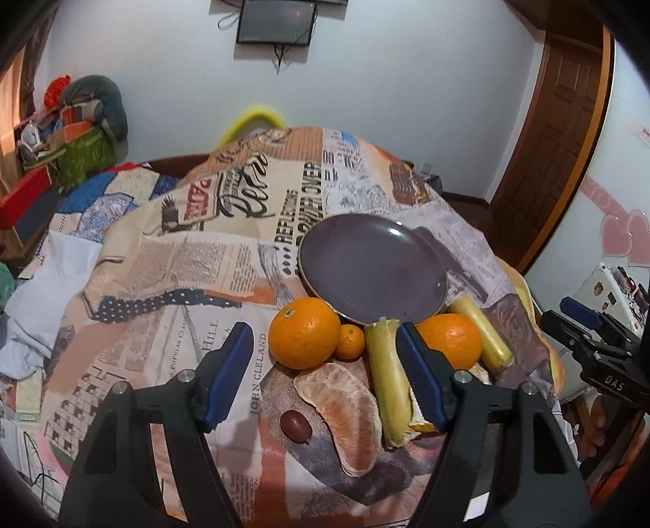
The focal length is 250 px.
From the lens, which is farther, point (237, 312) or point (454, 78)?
point (454, 78)

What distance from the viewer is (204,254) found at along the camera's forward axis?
0.899 feet

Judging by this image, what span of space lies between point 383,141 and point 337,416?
171.3 cm

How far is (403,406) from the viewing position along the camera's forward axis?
16.0cm

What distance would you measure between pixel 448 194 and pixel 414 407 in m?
2.207

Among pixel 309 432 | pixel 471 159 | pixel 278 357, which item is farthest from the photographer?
pixel 471 159

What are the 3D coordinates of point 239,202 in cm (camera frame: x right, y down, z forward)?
(-14.6, -10.0, 39.9)

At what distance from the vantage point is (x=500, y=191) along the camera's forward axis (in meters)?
1.867

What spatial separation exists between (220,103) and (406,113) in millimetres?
1186

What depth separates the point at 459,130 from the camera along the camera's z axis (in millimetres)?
1543

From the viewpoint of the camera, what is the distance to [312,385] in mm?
184

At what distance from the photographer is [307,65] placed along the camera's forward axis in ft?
3.587

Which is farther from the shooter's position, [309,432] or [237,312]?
[237,312]

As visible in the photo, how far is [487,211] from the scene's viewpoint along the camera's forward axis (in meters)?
2.063

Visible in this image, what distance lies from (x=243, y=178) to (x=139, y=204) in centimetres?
49.3

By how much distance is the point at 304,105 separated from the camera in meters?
1.273

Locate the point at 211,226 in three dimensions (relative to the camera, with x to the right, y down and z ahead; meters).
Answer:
(-0.154, -0.048, 0.312)
